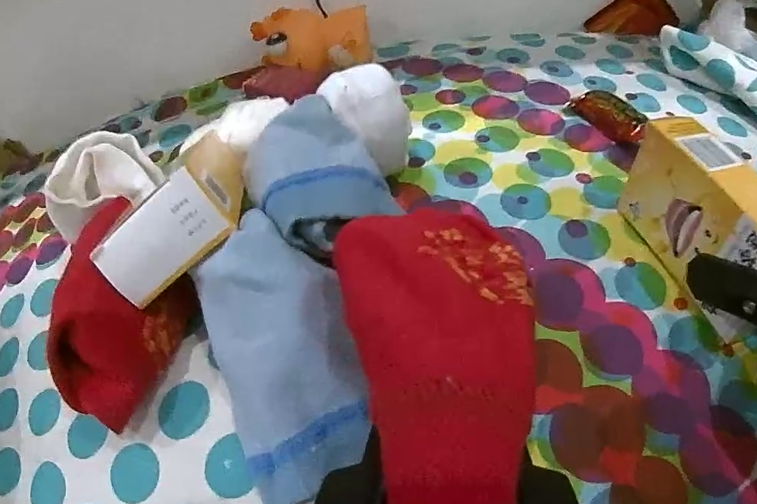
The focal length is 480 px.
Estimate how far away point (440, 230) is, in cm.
13.5
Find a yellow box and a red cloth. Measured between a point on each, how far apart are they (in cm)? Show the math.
Yellow box: at (691, 198), depth ≈ 16.5 cm
Red cloth: at (437, 289), depth ≈ 12.0 cm
Difference in the image plane ≈ 10.5 cm
Depth difference = 16.5 - 12.0 = 4.5 cm
Distance = √(difference in the image plane² + depth difference²) = √(10.5² + 4.5²) = 11.4 cm
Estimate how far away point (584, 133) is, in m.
0.25
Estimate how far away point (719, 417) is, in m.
0.15
